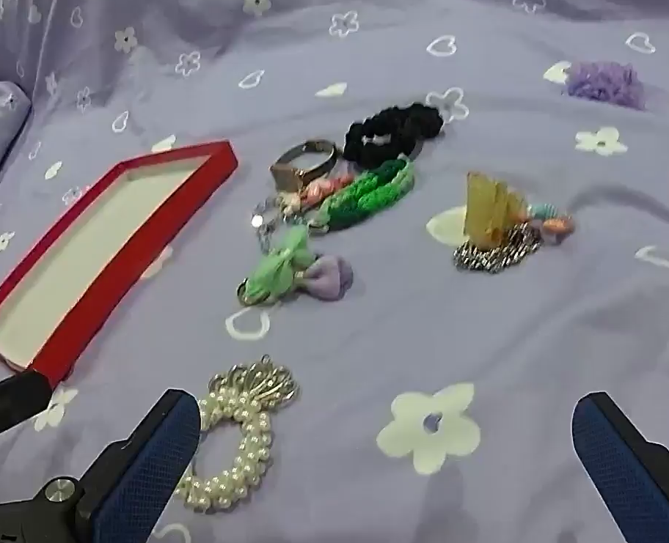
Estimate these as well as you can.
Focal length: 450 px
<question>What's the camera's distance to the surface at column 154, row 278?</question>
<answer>Along the camera's viewing axis, the surface at column 154, row 278 is 34.4 cm out.</answer>
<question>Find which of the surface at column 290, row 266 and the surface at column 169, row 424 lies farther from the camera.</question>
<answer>Of the surface at column 290, row 266 and the surface at column 169, row 424, the one sitting further away is the surface at column 290, row 266.</answer>
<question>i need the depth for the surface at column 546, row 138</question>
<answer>The picture puts the surface at column 546, row 138 at a depth of 31.9 cm.</answer>
